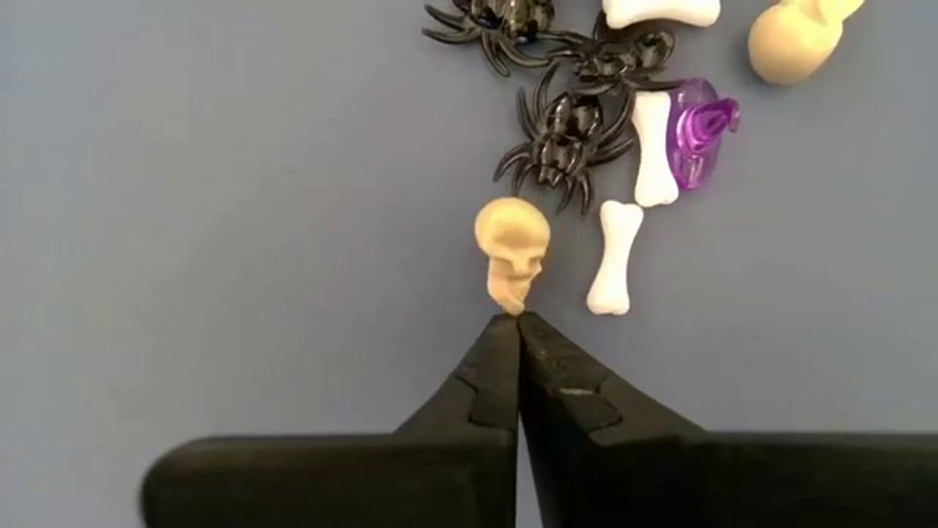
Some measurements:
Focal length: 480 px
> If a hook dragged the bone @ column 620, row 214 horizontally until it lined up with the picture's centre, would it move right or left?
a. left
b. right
a.
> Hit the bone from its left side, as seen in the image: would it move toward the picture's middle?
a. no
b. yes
a.
